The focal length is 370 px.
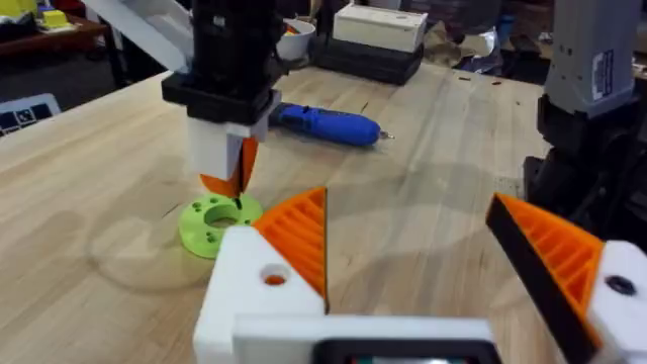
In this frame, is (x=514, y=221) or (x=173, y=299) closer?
(x=514, y=221)

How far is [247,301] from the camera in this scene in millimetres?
121

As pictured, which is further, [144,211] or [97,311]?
[144,211]

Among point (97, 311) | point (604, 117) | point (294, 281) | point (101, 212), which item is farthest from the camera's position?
point (101, 212)

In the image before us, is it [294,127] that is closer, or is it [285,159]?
[285,159]

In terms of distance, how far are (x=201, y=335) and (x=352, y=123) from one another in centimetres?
45.8

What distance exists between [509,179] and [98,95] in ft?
9.529

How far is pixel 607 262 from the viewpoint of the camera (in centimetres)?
14.9

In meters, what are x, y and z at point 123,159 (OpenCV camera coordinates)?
(-0.266, -0.036, 0.497)

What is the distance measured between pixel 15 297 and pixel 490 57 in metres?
1.185

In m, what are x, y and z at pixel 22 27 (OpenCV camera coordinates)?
(-0.961, -0.510, 1.188)

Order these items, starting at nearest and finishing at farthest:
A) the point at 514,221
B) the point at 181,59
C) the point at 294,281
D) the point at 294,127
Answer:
1. the point at 294,281
2. the point at 514,221
3. the point at 181,59
4. the point at 294,127

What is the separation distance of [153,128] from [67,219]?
0.213 m

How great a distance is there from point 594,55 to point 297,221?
0.339 metres

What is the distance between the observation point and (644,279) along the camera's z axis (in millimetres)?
146

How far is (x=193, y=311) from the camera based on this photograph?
31.7cm

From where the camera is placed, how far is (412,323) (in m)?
0.104

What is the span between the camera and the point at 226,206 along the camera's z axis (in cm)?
40.4

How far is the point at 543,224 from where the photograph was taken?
16.9 cm

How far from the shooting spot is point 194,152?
282 mm

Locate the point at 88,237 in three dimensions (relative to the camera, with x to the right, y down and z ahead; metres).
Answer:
(-0.239, 0.053, 0.378)

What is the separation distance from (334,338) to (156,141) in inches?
20.38

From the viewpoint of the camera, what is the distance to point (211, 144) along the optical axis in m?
0.275
